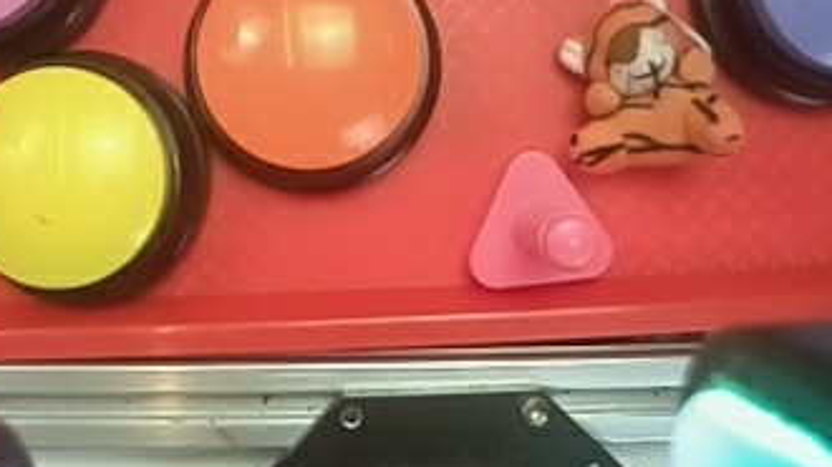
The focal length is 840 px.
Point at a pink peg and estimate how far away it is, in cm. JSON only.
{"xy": [540, 233], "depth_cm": 25.5}
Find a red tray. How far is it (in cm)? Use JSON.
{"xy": [359, 296], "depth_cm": 28.3}
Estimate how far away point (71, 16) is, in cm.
27.9
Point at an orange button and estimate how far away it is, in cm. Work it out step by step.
Location: (311, 59)
Edges: (187, 64), (437, 64)
Size in pixels = 437 - 187 = 250 px
True size ≈ 8.0 cm
Distance = focal length × true size / size in pixels = 840 × 8.0 / 250 = 26.9 cm
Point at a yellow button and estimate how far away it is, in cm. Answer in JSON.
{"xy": [69, 175], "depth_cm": 25.5}
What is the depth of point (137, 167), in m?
0.257
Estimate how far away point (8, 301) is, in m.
0.286
